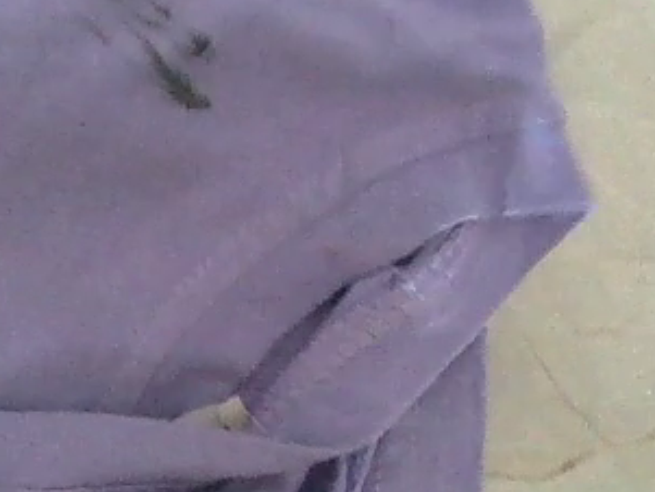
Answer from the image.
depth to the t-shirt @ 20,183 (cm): 15.1
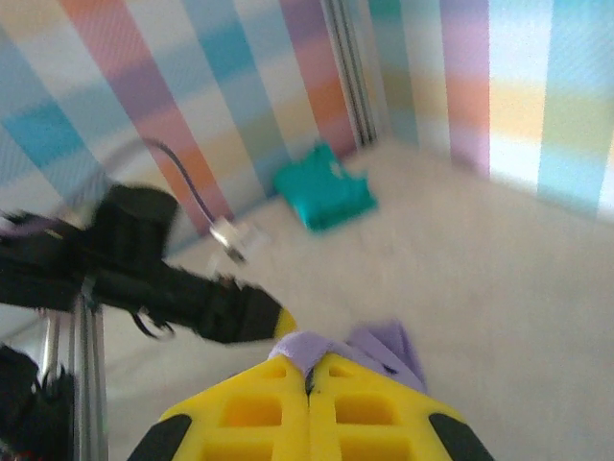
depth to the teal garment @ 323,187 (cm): 70.4
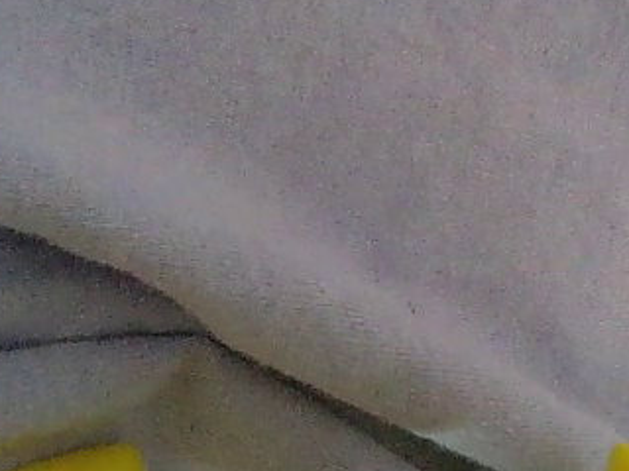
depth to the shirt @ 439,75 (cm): 10.7
